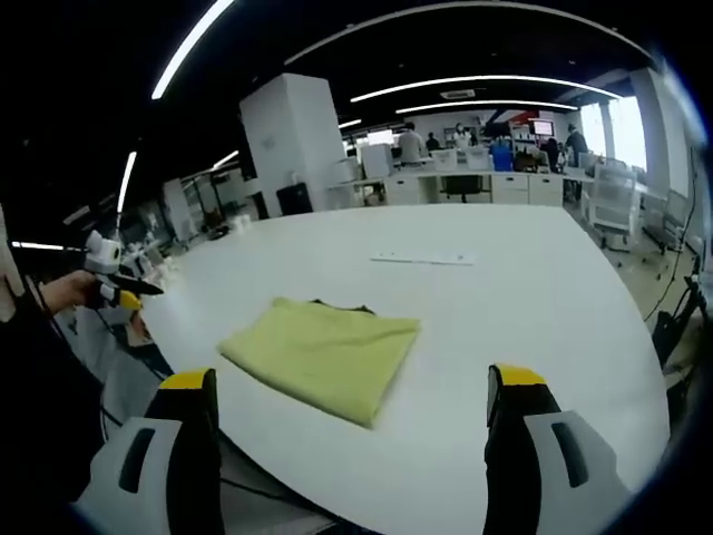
Input: What's the distance between the point at (x=515, y=140) and the white pillar located at (x=287, y=139)?
1) 8.91 m 2) 2.75 m 3) 4.95 m 4) 16.05 m
Output: 3
Input: Looking at this photo, would you say the white pillar located at (x=287, y=139) is nearer to the camera than the point at (x=416, y=212)?
1) Yes 2) No
Output: 2
Input: How far away does the point at (x=208, y=205) sit from the point where this was shot?
1) 1.49 m 2) 0.78 m 3) 5.40 m 4) 2.83 m
Output: 3
